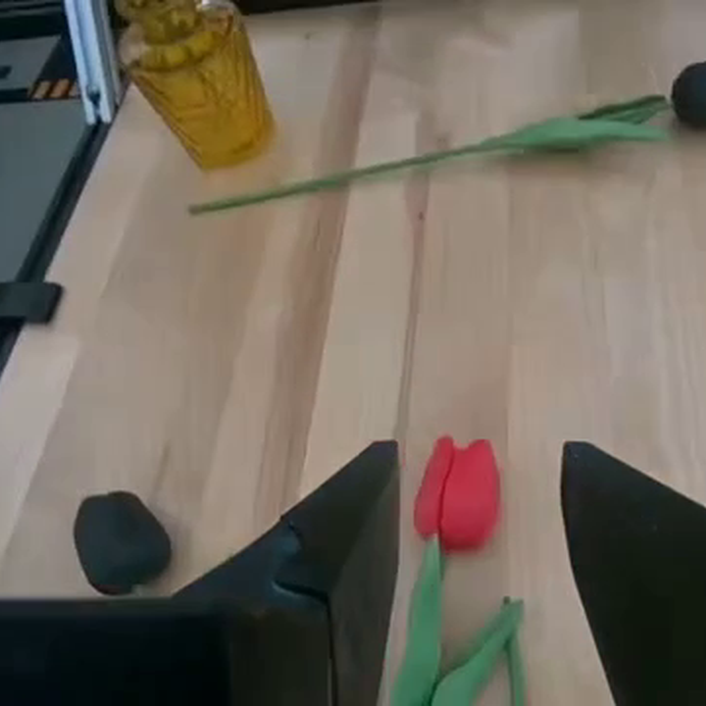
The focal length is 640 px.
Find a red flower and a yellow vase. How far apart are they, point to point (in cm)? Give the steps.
Red flower: at (457, 493), depth ≈ 25.0 cm
Yellow vase: at (189, 59), depth ≈ 34.6 cm
Gap in the image plane ≈ 26.0 cm
Depth gap = 34.6 - 25.0 = 9.6 cm
Total distance = √(gap in the image plane² + depth gap²) = √(26.0² + 9.6²) = 27.7 cm
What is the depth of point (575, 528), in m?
0.097
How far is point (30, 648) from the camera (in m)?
0.035
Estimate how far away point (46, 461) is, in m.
0.318
